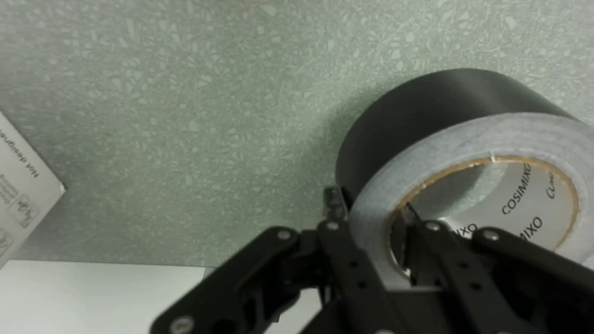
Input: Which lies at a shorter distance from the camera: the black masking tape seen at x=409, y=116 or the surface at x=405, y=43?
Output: The black masking tape seen at x=409, y=116 is in front.
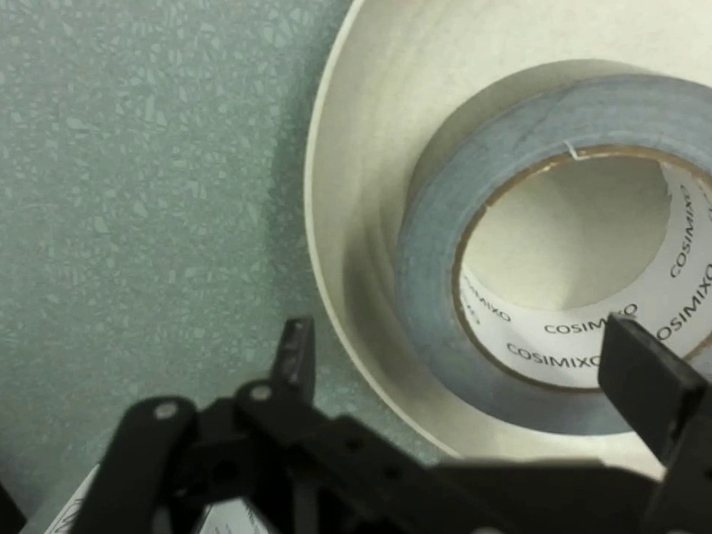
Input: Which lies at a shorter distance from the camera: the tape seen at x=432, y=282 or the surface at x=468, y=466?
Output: The surface at x=468, y=466 is in front.
